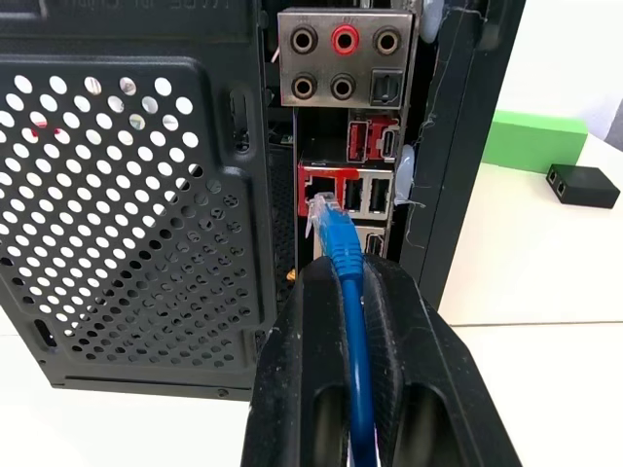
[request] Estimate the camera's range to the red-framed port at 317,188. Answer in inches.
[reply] It's about 5.5 in away.
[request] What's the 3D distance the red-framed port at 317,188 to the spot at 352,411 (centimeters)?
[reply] Roughly 8.6 cm in a straight line.
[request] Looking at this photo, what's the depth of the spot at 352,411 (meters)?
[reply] About 0.067 m from the camera.
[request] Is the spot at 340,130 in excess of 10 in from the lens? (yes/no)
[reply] no
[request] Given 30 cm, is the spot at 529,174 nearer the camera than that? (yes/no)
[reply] no
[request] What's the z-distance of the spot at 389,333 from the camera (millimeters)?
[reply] The spot at 389,333 sits about 65 mm away.
